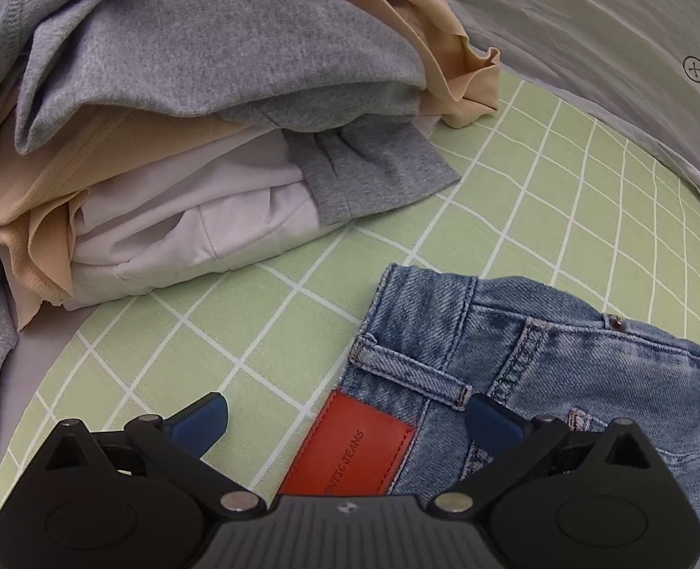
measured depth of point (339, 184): 183 mm
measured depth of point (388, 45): 130 mm
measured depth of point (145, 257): 147 mm
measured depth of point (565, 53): 245 mm
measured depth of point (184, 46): 103 mm
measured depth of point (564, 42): 238 mm
